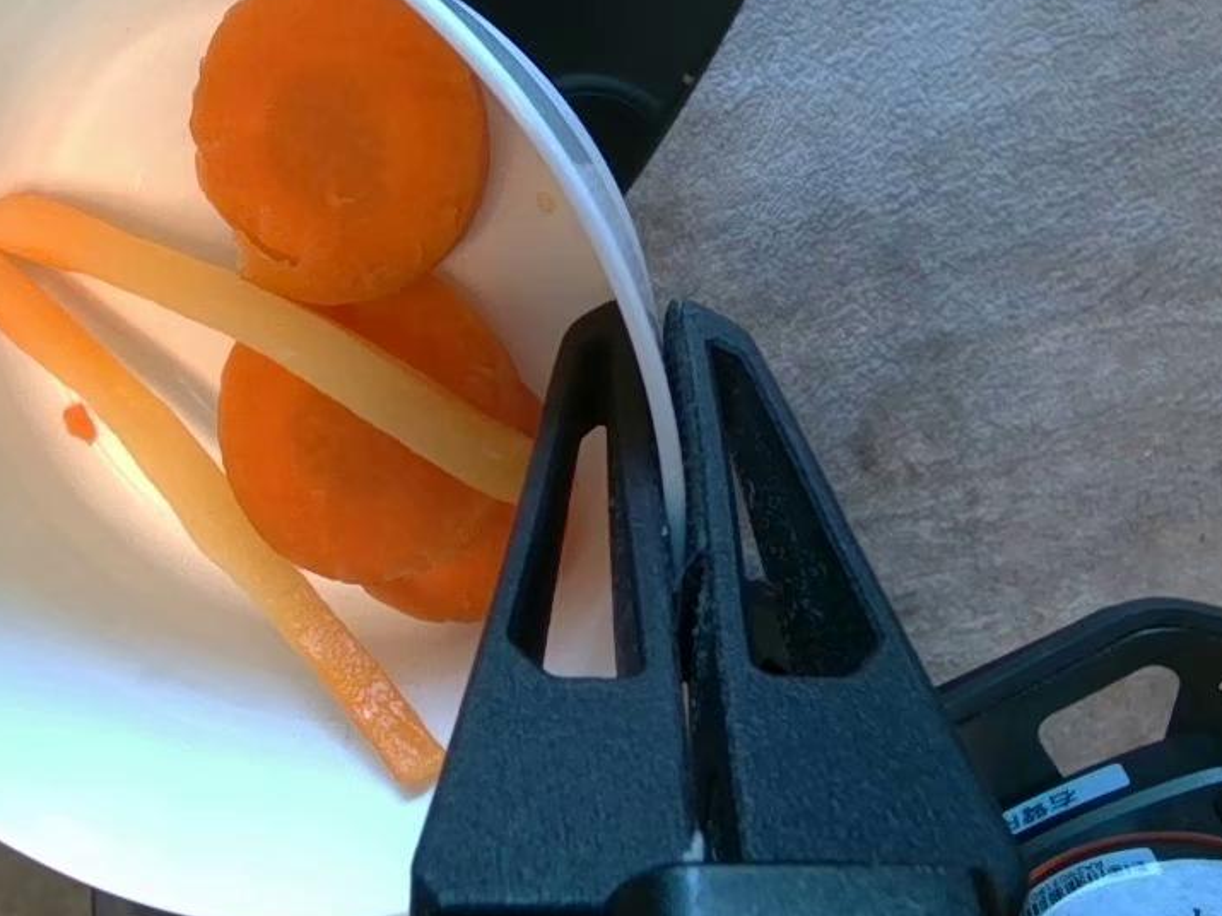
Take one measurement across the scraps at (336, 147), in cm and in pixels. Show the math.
Real size ≈ 3.8 cm
Endpoints: (215, 31), (447, 253)
Size in pixels = √((447 - 215)² + (253 - 31)²) = 321 px
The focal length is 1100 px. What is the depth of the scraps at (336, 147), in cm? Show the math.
Distance = focal length × real size / size in pixels = 1100 × 3.8 / 321 = 13.0 cm
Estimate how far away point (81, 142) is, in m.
0.147
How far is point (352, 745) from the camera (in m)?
0.153
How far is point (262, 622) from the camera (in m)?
0.163
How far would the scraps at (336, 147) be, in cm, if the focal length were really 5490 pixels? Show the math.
Distance = focal length × real size / size in pixels = 5490 × 3.8 / 321 = 65.0 cm
